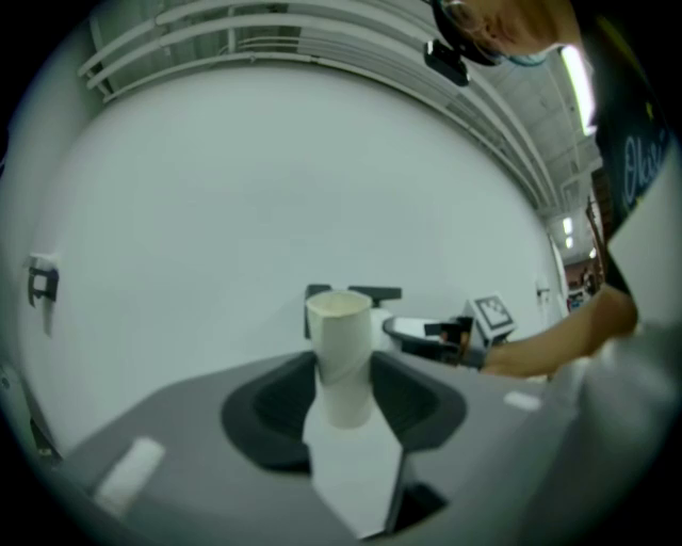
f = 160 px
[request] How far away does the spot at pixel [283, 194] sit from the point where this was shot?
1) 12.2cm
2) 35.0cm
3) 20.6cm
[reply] 2) 35.0cm
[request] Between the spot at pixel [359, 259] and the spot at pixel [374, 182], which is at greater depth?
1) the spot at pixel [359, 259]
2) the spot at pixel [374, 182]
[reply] 2) the spot at pixel [374, 182]
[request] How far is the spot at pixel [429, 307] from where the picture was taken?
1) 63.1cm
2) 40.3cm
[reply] 2) 40.3cm
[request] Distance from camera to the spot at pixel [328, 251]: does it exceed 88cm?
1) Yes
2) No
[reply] 2) No
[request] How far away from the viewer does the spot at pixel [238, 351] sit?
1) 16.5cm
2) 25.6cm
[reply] 2) 25.6cm
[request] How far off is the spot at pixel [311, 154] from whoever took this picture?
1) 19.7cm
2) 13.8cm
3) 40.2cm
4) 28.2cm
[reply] 3) 40.2cm
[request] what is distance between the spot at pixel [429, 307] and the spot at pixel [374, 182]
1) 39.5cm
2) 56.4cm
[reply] 1) 39.5cm
